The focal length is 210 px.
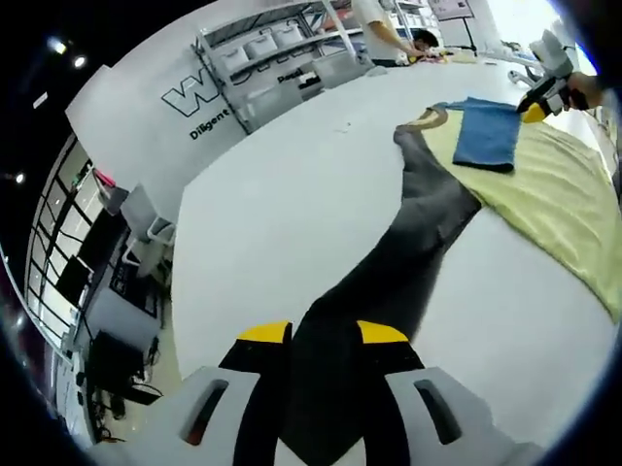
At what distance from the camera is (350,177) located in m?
0.279

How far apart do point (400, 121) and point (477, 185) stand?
0.784 feet

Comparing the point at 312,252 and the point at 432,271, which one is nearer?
the point at 432,271

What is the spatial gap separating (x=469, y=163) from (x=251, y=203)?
1.136 ft

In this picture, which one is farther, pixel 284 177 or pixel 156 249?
pixel 156 249

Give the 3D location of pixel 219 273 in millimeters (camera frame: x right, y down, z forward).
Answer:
(-135, 57, 262)

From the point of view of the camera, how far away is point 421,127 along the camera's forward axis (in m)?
0.286

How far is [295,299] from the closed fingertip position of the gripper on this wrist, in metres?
0.065

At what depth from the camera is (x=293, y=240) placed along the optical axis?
0.242 metres

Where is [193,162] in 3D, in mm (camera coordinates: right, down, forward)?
(-1457, -834, 2049)

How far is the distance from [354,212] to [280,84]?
194.0cm

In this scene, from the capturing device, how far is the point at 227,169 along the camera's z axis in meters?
0.593

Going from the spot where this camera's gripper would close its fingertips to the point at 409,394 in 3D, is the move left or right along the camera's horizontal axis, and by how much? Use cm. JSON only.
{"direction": "right", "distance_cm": 3.3}

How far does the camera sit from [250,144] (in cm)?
69.4

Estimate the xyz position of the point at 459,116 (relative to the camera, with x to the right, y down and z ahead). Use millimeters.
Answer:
(273, -222, 275)

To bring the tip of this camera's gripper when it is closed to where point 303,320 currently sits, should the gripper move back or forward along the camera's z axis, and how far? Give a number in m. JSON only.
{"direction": "forward", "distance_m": 0.031}

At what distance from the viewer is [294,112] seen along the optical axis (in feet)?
2.564

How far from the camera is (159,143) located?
5.555 feet

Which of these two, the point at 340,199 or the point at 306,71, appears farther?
the point at 306,71

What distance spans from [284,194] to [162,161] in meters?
2.398

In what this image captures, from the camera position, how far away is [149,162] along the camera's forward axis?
1689mm

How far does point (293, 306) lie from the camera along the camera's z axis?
7.17 inches

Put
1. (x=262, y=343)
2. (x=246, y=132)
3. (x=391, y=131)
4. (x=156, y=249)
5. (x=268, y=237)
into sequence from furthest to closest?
(x=246, y=132)
(x=156, y=249)
(x=391, y=131)
(x=268, y=237)
(x=262, y=343)

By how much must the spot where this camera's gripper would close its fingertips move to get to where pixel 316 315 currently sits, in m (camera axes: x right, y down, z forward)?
(0.003, 0.014, 0.028)

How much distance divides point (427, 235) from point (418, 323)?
0.221 feet

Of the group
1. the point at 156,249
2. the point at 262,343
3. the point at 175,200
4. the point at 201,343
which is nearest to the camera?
the point at 262,343

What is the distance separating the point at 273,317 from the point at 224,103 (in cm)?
262.8
